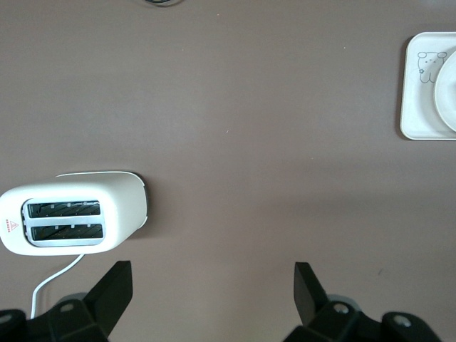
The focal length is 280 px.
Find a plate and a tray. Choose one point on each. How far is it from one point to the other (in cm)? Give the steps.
Plate: at (445, 83), depth ~ 58.3 cm
Tray: at (429, 49), depth ~ 57.8 cm
Offset across the image ~ 8.0 cm
Depth offset = 58.3 - 57.8 = 0.5 cm
Straight-line distance = sqrt(offset across the image**2 + depth offset**2) = sqrt(8.0**2 + 0.5**2) = 8.0 cm
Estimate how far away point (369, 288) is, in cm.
64.8
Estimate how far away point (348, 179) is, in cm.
61.9
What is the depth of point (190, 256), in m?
0.648
